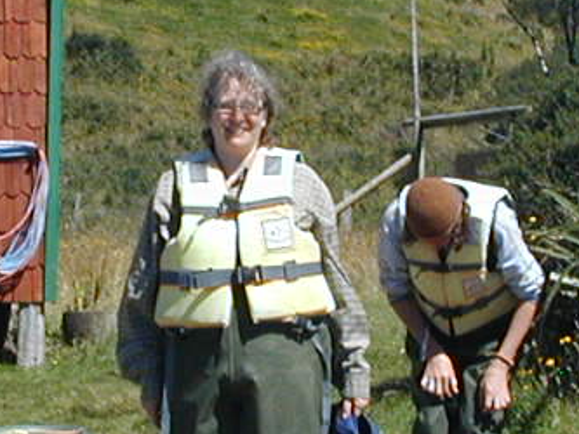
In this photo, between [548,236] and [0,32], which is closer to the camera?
[548,236]

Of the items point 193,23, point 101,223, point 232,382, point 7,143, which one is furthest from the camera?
point 193,23

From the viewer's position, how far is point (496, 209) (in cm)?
661

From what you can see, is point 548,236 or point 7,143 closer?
point 548,236

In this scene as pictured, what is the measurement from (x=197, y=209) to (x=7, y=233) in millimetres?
8879

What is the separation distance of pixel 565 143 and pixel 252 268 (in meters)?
6.97

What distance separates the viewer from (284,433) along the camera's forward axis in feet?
17.4

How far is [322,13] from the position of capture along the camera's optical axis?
58268 mm

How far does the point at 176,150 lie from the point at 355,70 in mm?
11437

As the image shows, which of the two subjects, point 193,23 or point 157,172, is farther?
point 193,23

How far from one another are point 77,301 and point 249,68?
1101 cm

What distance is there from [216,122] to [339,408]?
972 millimetres

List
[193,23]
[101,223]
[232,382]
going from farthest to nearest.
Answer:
[193,23] → [101,223] → [232,382]

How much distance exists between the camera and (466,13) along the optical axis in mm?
61298

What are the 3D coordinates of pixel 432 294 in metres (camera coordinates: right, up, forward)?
(0.51, -0.28, 6.75)

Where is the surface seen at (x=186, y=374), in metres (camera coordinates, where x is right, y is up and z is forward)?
(-0.29, -0.45, 5.37)

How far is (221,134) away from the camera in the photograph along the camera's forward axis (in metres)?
5.45

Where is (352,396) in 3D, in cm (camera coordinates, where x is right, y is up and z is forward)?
(19, -54, 561)

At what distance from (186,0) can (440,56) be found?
803cm

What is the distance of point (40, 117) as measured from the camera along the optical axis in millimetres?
14176

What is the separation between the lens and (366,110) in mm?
49380

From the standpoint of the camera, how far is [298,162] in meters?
5.52

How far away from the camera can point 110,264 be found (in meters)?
17.0
